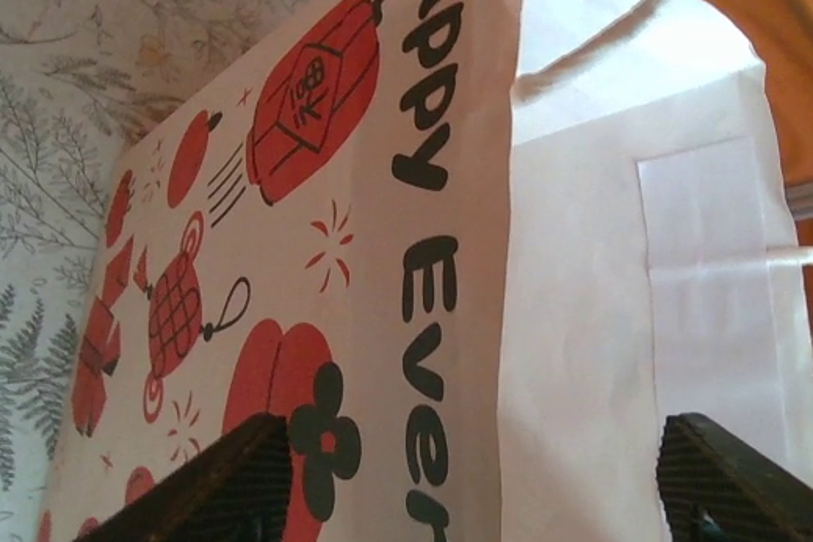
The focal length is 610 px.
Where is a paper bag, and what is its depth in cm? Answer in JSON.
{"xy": [473, 310], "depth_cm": 9.8}
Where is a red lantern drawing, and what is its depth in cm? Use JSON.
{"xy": [317, 93], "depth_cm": 16.1}
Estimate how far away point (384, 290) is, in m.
0.119
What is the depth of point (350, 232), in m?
0.134
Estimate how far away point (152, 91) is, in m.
0.318
